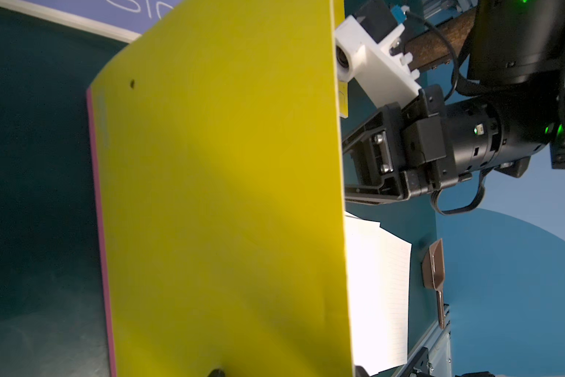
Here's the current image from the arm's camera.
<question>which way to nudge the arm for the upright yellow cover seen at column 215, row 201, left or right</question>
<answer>left</answer>
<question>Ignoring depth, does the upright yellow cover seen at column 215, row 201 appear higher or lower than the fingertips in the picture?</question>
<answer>higher</answer>
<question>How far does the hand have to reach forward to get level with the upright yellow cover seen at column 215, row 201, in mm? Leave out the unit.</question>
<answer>18</answer>
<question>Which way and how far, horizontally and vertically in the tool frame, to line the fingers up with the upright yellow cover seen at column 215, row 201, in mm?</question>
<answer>left: 26; up: 56</answer>
